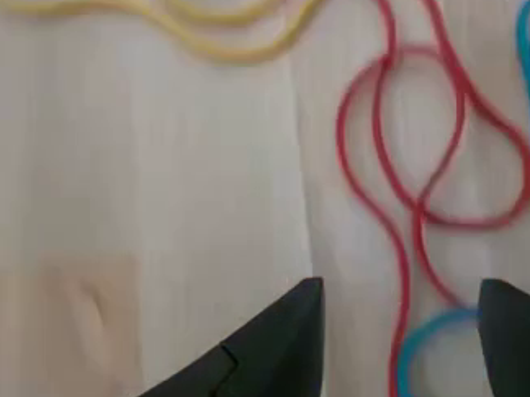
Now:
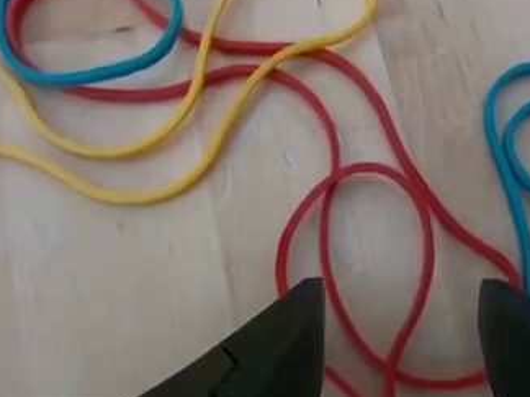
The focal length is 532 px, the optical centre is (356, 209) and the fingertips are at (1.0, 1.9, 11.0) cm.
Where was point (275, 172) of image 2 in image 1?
[343, 47]
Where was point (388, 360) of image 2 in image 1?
[418, 198]
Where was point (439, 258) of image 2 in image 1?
[467, 127]
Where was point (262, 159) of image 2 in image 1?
[334, 35]
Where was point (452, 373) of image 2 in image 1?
[468, 216]
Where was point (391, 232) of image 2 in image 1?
[431, 103]
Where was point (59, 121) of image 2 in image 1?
out of view
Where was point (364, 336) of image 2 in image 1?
[401, 178]
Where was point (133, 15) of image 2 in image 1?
out of view
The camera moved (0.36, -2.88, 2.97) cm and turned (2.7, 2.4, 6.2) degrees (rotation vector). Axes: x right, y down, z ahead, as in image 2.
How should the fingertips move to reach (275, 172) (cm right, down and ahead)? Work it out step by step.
Same point in image 1: (343, 47)
Lens distortion: small
Corrected for the turn = (343, 47) rotated by (-2.7, -2.4, -6.2) degrees = (305, 77)
Parallax in y = 77 - 172 = -95 px
Pixels from centre = 77 - 209 = -132 px
Depth = (focal length × move down - pixels from centre × move ahead) / parallax = (532 × (-2.88) - (-132) × 2.97) / (-95) = (-1532.16 - (-392.04)) / (-95) = -1140.12 / (-95) = 12.0 cm
Right of the camera = (x - centre x) × depth / focal length = (275 - 356) × 12.0 / 532 = -1.8 cm
Down from the camera = (y - centre y) × depth / focal length = (172 - 209) × 12.0 / 532 = -0.8 cm
Offset = (right, down, depth) - fingertips = (-1.8, -0.8, 12.0) - (1.0, 1.9, 11.0) = (-2.8, -2.7, 1.0) cm
Between the fingers? no
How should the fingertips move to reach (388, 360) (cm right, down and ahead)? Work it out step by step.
Same point in image 1: (418, 198)
Lens distortion: small
Corrected for the turn = (418, 198) rotated by (-2.7, -2.4, -6.2) degrees = (395, 218)
Parallax in y = 218 - 360 = -142 px
Pixels from centre = 218 - 209 = 9 px
Depth = (focal length × move down - pixels from centre × move ahead) / parallax = (532 × (-2.88) - 9 × 2.97) / (-142) = (-1532.16 - 26.73) / (-142) = -1558.89 / (-142) = 11.0 cm
Right of the camera = (x - centre x) × depth / focal length = (388 - 356) × 11.0 / 532 = 0.7 cm
Down from the camera = (y - centre y) × depth / focal length = (360 - 209) × 11.0 / 532 = 3.1 cm
Offset = (right, down, depth) - fingertips = (0.7, 3.1, 11.0) - (1.0, 1.9, 11.0) = (-0.3, 1.2, 0.0) cm
Between the fingers? maybe
